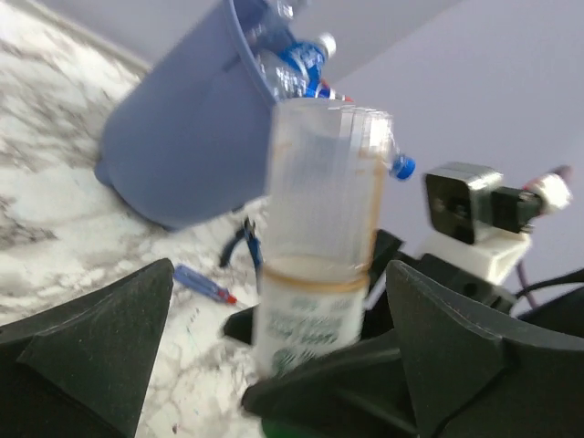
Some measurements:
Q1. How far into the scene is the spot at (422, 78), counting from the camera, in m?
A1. 0.804 m

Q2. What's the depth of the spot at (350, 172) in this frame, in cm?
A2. 14.7 cm

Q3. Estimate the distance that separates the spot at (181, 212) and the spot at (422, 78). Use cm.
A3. 63.2 cm

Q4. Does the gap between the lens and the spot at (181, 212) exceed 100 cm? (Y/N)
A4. N

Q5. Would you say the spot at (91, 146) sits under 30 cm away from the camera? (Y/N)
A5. N

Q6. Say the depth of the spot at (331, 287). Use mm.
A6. 152 mm

